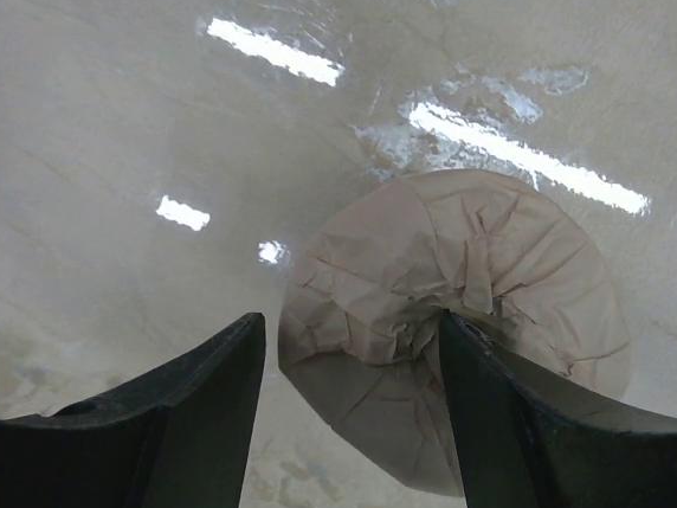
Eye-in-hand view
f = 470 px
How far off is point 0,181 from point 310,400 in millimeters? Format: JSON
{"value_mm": 243}

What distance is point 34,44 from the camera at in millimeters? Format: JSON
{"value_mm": 256}

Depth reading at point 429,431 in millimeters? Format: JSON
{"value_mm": 142}

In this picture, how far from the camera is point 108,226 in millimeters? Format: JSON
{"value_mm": 270}

